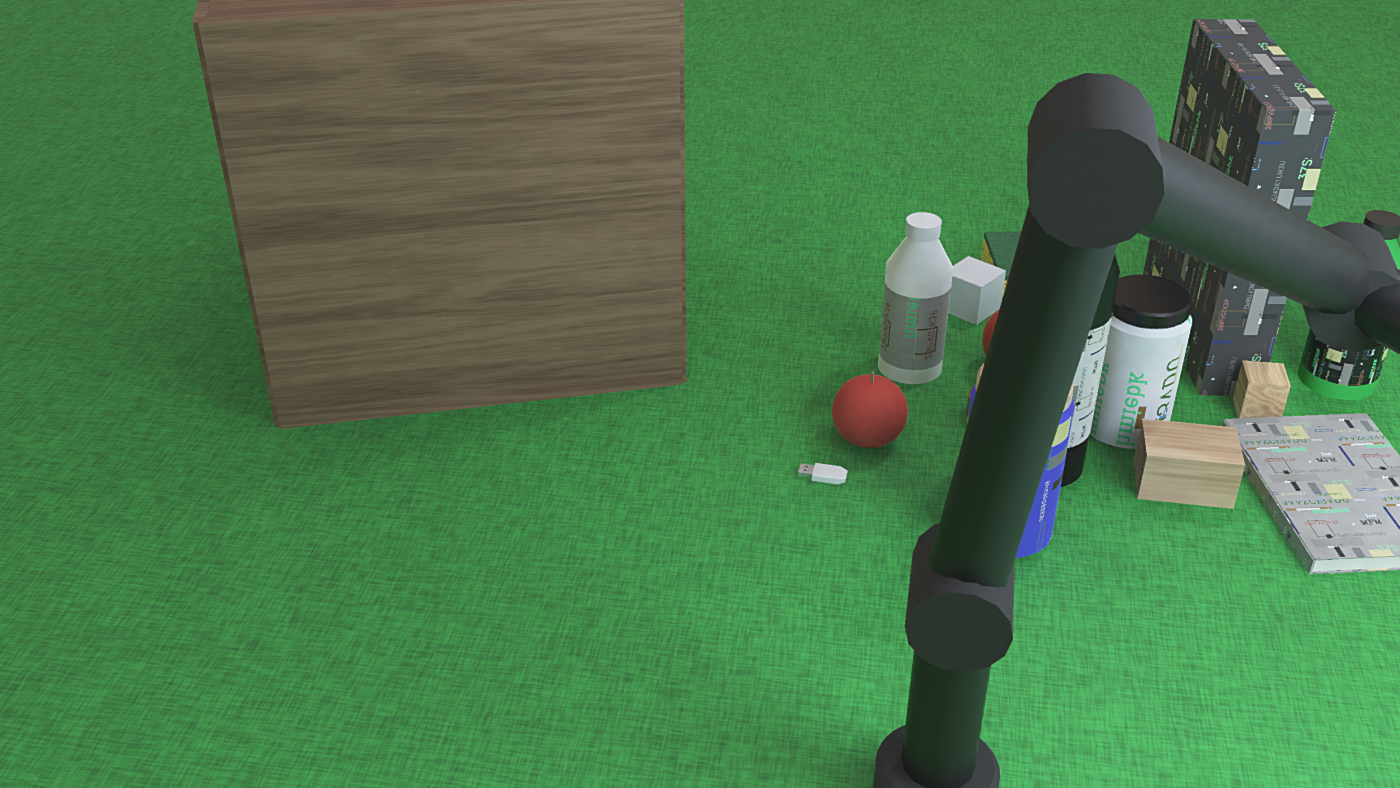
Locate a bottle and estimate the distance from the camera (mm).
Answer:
[915, 304], 1253 mm

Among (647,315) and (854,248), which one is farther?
(854,248)

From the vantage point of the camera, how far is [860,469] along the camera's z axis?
3.918ft

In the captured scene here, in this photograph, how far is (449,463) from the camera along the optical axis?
1201 millimetres

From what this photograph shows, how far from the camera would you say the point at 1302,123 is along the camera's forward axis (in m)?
1.14

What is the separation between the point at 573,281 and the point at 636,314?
0.215 feet

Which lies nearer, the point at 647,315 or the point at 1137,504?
the point at 1137,504

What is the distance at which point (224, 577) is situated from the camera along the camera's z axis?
1.08 m

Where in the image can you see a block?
(1261, 390)

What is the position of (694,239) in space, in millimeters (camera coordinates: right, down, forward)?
(-6, -164, 1528)

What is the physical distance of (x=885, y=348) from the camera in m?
1.30

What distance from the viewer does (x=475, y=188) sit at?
115.4 cm

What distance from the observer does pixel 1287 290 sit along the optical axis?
2.688 ft

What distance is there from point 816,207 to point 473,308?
51.1 cm

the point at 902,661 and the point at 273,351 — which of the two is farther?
the point at 273,351

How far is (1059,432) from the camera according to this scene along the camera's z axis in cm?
103.6

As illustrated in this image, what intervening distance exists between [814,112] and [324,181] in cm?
83.0

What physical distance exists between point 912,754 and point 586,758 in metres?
0.21

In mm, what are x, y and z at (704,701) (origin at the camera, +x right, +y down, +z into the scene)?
(3, 209, 979)
